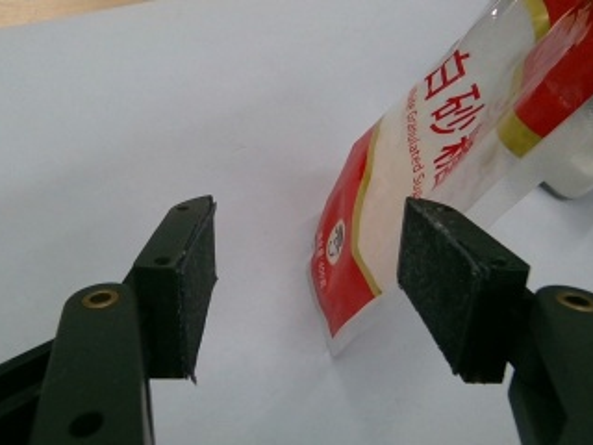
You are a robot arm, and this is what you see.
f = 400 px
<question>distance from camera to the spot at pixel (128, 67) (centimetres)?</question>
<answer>approx. 27.1 centimetres</answer>
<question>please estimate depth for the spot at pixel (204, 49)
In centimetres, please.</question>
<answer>approx. 30.5 centimetres</answer>
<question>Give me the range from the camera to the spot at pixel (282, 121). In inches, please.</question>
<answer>approx. 11.3 inches</answer>
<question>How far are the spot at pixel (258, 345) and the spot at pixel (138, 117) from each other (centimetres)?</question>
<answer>approx. 16.1 centimetres</answer>
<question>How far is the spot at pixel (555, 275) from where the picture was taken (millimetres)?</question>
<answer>approx. 286 millimetres</answer>
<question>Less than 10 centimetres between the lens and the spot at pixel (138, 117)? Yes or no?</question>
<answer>no</answer>
